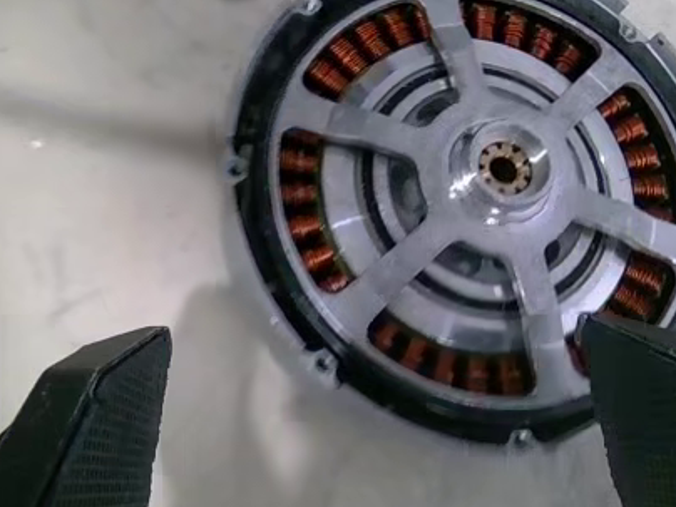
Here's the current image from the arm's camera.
### How far are the spot at pixel (450, 318) and the spot at pixel (394, 230) from each other, in inches?
roughly 0.8 inches

### At what distance from the camera does the spot at pixel (450, 318) appear, in inches?
roughly 4.9 inches

### What's the depth of the spot at pixel (102, 455) in this frame, in inches?
roughly 2.8 inches

### Estimate the distance from the camera to the spot at pixel (638, 225). Measure in inches.
roughly 5.2 inches

### Camera distance of the spot at pixel (271, 395), in inches?
roughly 5.3 inches

### How far is the spot at pixel (394, 230) from me, looking through this camera, in inches?
roughly 5.0 inches

### How far from the camera would you say the spot at pixel (32, 260) is, in inches?
roughly 5.1 inches

